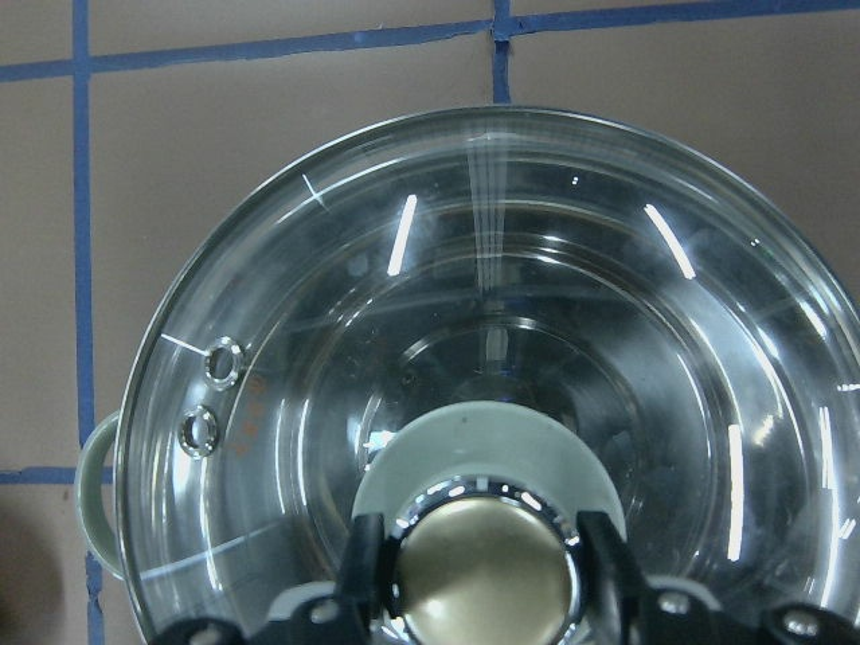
**From the fingertips, how would one move along the gripper's axes to arrive at the lid seen at (706, 399)? Use a full sentence.**
The move that takes the tool tip to the lid seen at (706, 399), in its own frame, is 0.090m right, 0.021m up and 0.076m forward.

